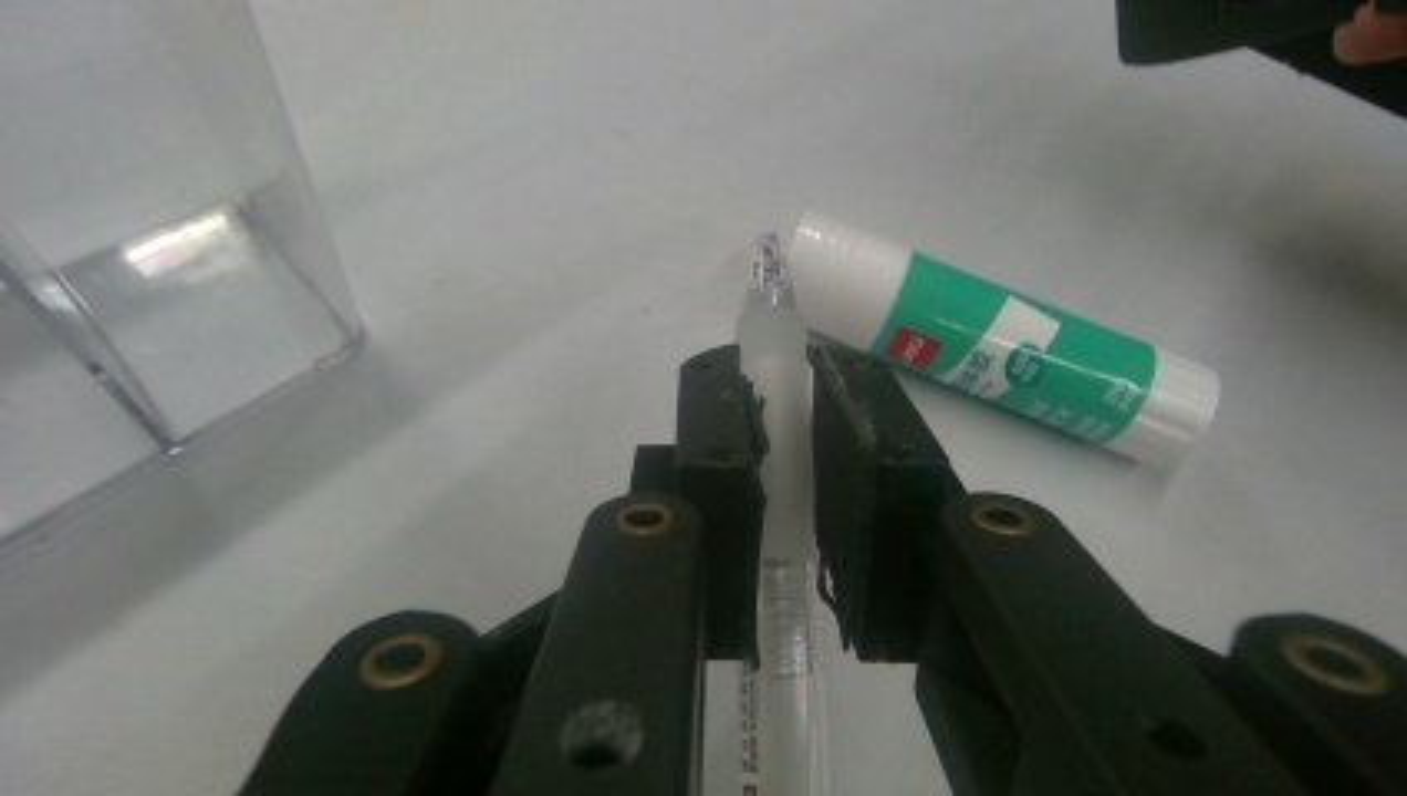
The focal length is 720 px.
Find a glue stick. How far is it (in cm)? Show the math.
Location: (887, 300)
Edge pixels: (976, 394), (1017, 292)
Size in the image = √((1017 − 976)² + (394 − 292)²) = 110 px
Real size ≈ 2.4 cm
Distance = focal length × real size / size in the image = 720 × 2.4 / 110 = 15.7 cm
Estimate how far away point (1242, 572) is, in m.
0.16
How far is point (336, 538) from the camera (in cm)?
13.3
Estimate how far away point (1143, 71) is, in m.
0.28
